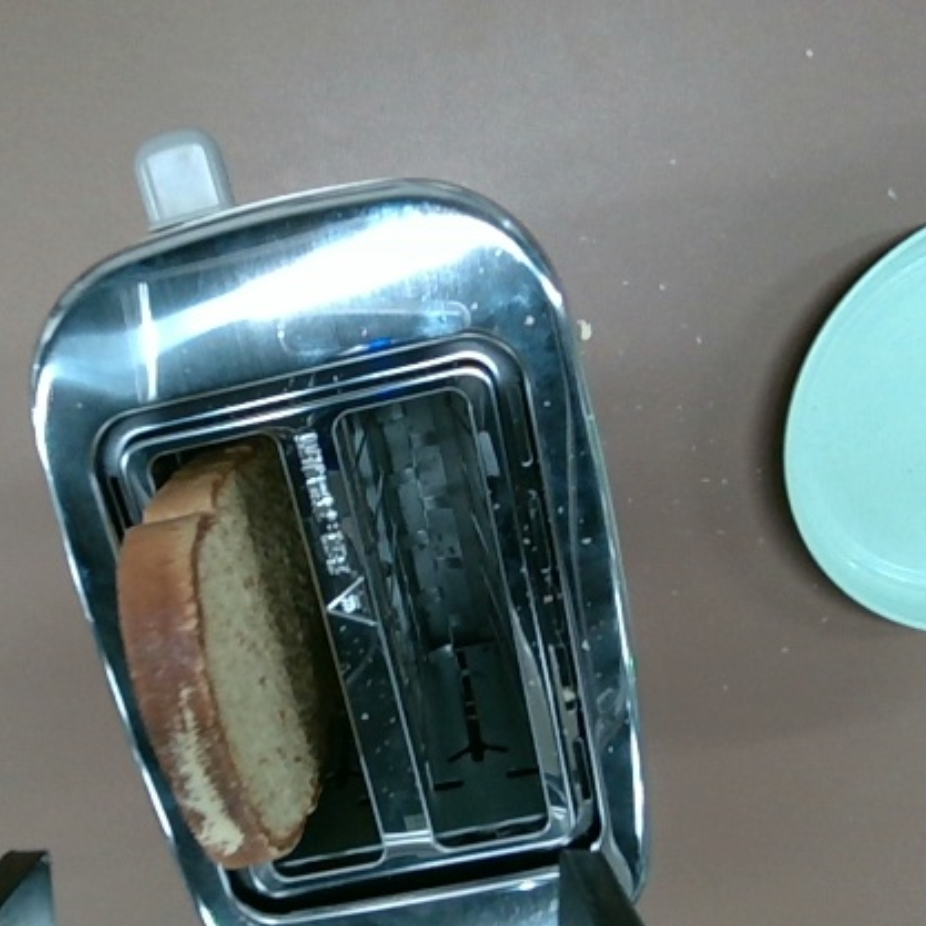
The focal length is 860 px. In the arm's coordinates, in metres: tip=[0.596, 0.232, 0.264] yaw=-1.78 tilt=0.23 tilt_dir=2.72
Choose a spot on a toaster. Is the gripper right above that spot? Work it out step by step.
Toaster: at (378, 327)
Where the gripper would land: (342, 662)
Gap right in the picture: about 0.012 m
Gap up in the picture: about 0.094 m
Picture right, in the arm's axes = (cos(yaw), sin(yaw)) = (cos(-1.78), sin(-1.78)) = (-0.208, -0.978)
Picture up, in the arm's axes = (-sin(yaw), cos(yaw)) = (0.978, -0.208)
Move = gap right * picture right + gap up * picture up = 0.012 * (-0.208, -0.978) + 0.094 * (0.978, -0.208) = (0.089, -0.031) m
Goal = tip + move = (0.596, 0.232) + (0.089, -0.031) = (0.685, 0.201) m
Length of the move = sqrt(0.089^2 + (-0.031)^2) = 0.094 m
Lined up (within 0.02 m)? 0.094 >= 0.02, so no
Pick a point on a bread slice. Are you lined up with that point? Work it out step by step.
Bread slice: at (218, 605)
Where the gripper would land: (342, 662)
Gap right in the picture: about -0.028 m
Gap up in the picture: about 0.029 m
Picture right, in the arm's axes = (cos(yaw), sin(yaw)) = (cos(-1.78), sin(-1.78)) = (-0.208, -0.978)
Picture up, in the arm's axes = (-sin(yaw), cos(yaw)) = (0.978, -0.208)
Move = gap right * picture right + gap up * picture up = -0.028 * (-0.208, -0.978) + 0.029 * (0.978, -0.208) = (0.034, 0.021) m
Goal = tip + move = (0.596, 0.232) + (0.034, 0.021) = (0.630, 0.253) m
Length of the move = sqrt(0.034^2 + 0.021^2) = 0.040 m
Lined up (within 0.02 m)? 0.040 >= 0.02, so no
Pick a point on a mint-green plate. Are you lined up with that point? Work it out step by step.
Mint-green plate: at (924, 438)
Where the gripper would land: (342, 662)
Gap right in the picture: about 0.263 m
Gap up in the picture: about 0.029 m
Picture right, in the arm's axes = (cos(yaw), sin(yaw)) = (cos(-1.78), sin(-1.78)) = (-0.208, -0.978)
Picture up, in the arm's axes = (-sin(yaw), cos(yaw)) = (0.978, -0.208)
Move = gap right * picture right + gap up * picture up = 0.263 * (-0.208, -0.978) + 0.029 * (0.978, -0.208) = (-0.026, -0.263) m
Goal = tip + move = (0.596, 0.232) + (-0.026, -0.263) = (0.570, -0.031) m
Length of the move = sqrt((-0.026)^2 + (-0.263)^2) = 0.264 m
Lined up (within 0.02 m)? 0.264 >= 0.02, so no
